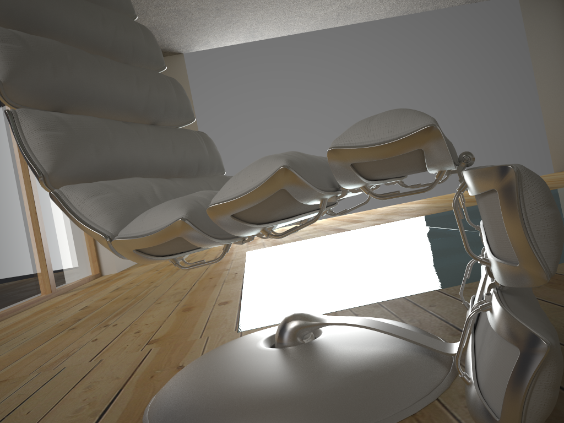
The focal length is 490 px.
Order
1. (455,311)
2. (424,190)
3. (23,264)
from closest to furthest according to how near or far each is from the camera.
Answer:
(424,190)
(455,311)
(23,264)

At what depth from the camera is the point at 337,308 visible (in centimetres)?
131

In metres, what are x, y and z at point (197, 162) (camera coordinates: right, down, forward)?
(-0.18, -0.07, 1.07)

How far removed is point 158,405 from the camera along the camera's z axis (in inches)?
31.3

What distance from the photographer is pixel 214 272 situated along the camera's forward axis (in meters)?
2.71

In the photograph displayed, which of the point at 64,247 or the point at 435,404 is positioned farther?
the point at 64,247

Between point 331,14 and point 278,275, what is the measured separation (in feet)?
15.3

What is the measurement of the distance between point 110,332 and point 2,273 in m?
1.37

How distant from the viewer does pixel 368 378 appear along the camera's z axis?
691 mm

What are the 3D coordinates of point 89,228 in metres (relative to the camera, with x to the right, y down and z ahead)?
(-0.26, 0.04, 0.67)

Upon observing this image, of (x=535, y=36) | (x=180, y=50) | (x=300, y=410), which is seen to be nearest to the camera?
(x=300, y=410)

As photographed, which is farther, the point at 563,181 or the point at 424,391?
the point at 563,181

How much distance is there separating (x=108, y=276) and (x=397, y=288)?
120 inches

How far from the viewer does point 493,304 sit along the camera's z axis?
1.89ft

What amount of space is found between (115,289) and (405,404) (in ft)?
8.12

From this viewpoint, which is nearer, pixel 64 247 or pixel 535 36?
pixel 64 247

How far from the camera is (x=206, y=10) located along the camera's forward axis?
5.14 m

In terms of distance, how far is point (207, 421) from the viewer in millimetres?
679

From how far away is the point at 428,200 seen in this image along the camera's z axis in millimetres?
5817

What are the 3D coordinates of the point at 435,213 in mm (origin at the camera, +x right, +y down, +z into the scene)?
(1173, 131, 3721)

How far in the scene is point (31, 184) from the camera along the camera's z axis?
122 inches

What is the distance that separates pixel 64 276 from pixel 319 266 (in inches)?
82.8

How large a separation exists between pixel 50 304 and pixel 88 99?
88.2 inches
